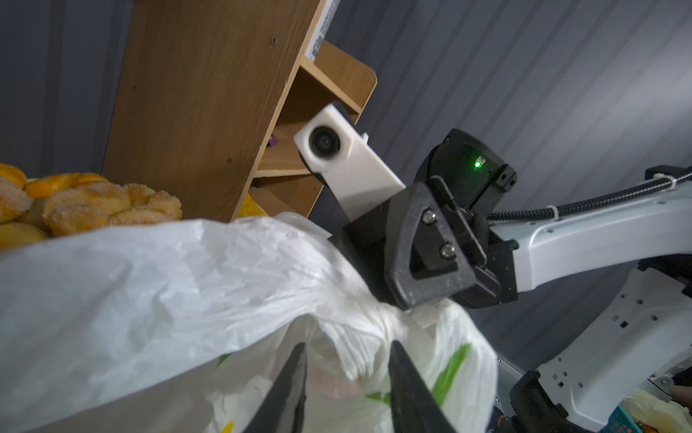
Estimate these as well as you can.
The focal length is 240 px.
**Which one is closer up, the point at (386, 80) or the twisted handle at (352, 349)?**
the twisted handle at (352, 349)

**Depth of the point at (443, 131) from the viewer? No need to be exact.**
about 59 centimetres

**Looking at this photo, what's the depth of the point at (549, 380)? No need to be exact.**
about 33 centimetres

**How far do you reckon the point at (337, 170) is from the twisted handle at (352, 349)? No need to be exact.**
about 10 centimetres

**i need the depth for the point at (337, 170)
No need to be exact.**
about 16 centimetres

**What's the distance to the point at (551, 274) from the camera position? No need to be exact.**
about 24 centimetres

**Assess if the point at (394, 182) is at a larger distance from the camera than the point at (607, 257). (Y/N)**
N

